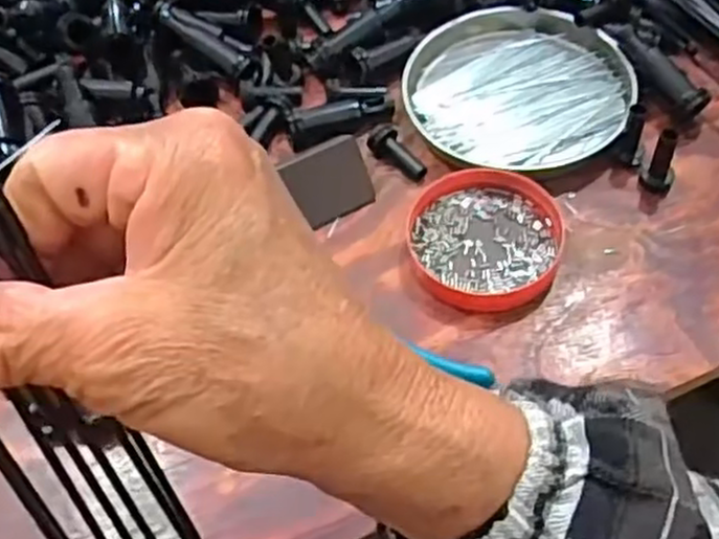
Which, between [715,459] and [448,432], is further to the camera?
[715,459]

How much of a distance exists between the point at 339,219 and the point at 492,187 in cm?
8.8

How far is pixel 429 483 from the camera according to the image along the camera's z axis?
0.187 metres

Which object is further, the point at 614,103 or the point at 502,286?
the point at 614,103

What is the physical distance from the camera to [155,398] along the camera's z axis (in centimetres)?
17.0

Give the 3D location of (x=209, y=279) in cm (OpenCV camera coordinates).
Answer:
(-3.2, 0.2, 17.2)

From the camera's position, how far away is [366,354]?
18.0 cm

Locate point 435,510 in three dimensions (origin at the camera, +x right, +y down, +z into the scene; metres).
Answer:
(0.018, 0.058, 0.191)

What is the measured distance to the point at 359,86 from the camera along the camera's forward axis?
0.499 m

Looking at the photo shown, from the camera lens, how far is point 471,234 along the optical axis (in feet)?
1.410

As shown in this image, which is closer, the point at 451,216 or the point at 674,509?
the point at 674,509

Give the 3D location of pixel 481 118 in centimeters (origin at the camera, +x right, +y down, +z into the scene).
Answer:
(7.4, -9.2, 48.0)

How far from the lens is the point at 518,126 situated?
0.475 meters

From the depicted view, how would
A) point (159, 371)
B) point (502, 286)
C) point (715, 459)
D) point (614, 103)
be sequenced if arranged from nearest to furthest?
point (159, 371), point (502, 286), point (614, 103), point (715, 459)

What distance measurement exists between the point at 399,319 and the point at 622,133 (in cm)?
17.0

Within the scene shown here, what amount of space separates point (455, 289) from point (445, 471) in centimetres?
22.9

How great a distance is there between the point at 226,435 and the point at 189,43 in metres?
0.383

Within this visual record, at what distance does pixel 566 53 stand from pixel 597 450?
367mm

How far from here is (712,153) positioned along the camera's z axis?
1.505ft

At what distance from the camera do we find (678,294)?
0.404 meters

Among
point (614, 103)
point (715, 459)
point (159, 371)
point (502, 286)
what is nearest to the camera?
point (159, 371)

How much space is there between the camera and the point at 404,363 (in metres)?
0.189

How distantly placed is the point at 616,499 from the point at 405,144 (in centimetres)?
31.5
